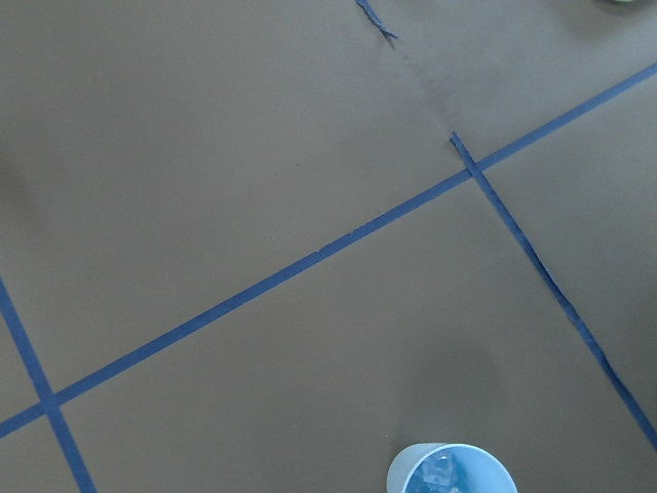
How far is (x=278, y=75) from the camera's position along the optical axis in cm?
44.7

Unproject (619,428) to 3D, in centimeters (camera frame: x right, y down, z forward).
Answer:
(24.5, 15.1, 40.0)

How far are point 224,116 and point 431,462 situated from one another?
0.34 metres

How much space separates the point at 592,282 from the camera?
43.0 cm

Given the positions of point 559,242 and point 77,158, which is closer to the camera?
point 77,158

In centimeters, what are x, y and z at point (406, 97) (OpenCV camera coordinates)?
(7.3, -14.6, 45.7)

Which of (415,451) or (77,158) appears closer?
(415,451)

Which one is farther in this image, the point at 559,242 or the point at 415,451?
the point at 559,242

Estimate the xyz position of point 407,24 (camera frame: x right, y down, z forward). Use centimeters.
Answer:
(7.8, -22.5, 47.7)

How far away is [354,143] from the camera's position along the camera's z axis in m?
0.44

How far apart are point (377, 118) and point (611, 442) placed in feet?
1.13

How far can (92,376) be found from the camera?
366 millimetres

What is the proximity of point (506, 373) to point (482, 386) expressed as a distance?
24 millimetres

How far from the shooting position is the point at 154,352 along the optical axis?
37.5 cm

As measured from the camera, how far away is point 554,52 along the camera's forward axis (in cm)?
48.9

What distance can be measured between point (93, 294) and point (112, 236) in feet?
0.16

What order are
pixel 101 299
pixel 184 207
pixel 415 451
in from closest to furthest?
pixel 415 451, pixel 101 299, pixel 184 207

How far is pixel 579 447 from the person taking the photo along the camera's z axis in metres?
0.39

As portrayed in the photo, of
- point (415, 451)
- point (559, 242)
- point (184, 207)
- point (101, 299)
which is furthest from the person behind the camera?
point (559, 242)

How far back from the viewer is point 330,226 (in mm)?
416

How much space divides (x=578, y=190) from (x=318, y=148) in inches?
9.80

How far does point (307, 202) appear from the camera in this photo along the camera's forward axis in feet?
1.38

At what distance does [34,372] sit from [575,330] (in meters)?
0.44
